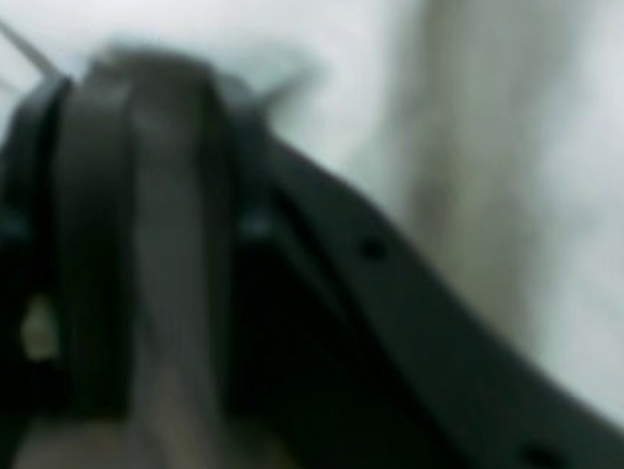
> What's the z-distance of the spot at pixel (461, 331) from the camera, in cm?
7.7 cm
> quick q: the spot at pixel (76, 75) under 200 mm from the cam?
Yes
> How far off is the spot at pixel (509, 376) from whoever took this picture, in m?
0.072 m
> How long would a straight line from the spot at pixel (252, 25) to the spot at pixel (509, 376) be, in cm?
6.8 cm
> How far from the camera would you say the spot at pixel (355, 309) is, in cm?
7.8 cm
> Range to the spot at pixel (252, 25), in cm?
11.8 cm
